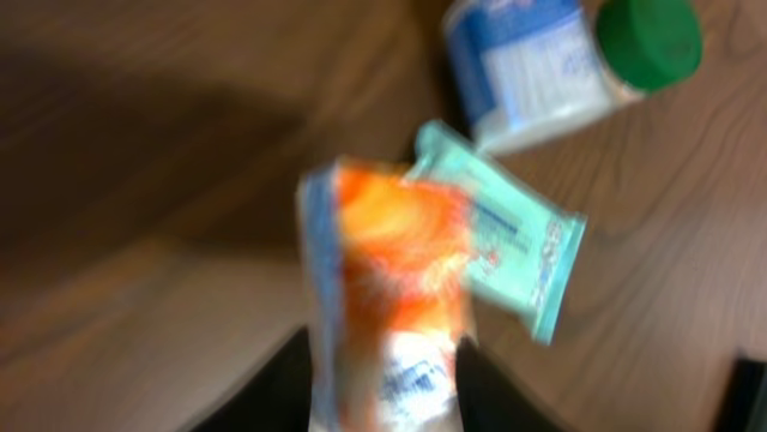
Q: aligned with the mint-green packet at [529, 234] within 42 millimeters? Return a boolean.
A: false
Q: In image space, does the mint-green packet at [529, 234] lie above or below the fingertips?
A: above
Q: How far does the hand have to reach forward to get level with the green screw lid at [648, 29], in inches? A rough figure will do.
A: 6 inches
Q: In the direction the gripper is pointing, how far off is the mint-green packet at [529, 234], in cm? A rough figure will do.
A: 13 centimeters
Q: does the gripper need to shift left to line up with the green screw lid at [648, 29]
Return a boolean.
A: false
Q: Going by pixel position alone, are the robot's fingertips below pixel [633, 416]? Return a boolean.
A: false
